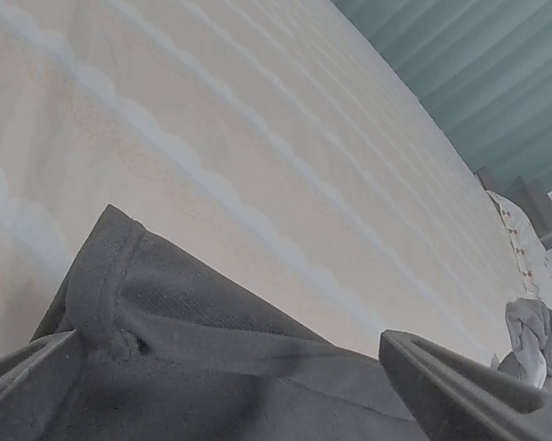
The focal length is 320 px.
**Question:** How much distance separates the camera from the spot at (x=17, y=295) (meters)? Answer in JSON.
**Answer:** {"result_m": 0.081}

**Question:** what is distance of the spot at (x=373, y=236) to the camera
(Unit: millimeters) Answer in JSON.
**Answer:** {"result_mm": 273}

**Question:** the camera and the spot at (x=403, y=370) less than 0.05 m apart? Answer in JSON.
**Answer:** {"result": false}

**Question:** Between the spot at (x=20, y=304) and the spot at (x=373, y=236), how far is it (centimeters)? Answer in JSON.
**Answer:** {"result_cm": 24.9}

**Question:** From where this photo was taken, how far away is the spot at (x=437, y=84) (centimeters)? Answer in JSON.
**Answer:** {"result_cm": 130.2}

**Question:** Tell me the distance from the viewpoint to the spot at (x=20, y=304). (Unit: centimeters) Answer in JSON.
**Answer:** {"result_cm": 8.0}

